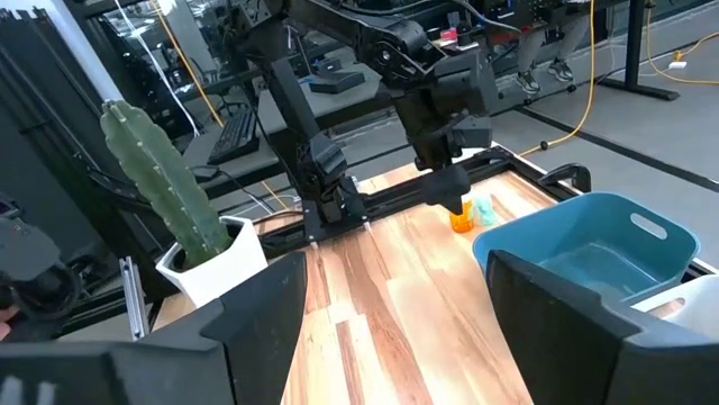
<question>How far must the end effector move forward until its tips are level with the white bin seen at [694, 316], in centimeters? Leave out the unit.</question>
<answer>18.5</answer>
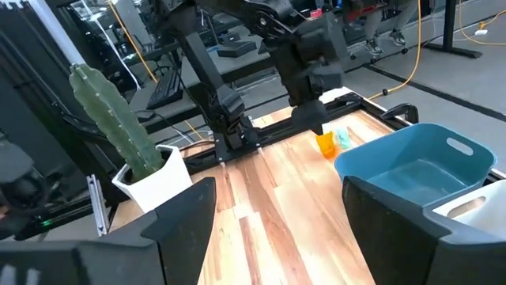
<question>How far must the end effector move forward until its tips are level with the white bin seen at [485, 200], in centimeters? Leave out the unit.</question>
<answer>18.9</answer>
